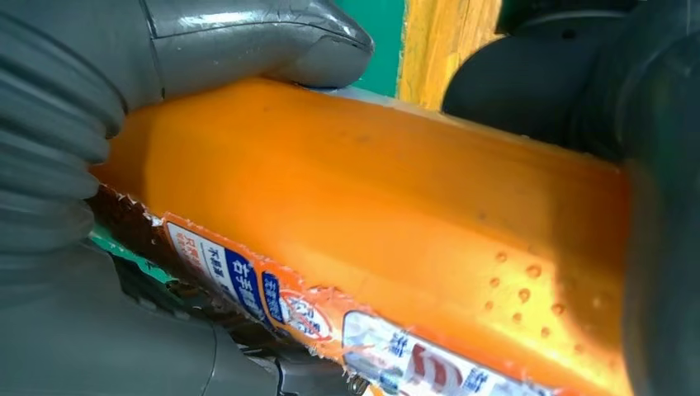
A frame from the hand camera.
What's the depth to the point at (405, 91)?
about 14.2 in
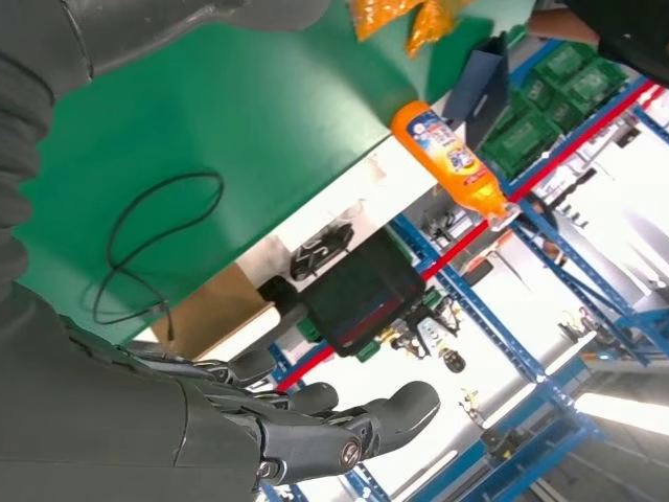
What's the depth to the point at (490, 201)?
about 29.1 in
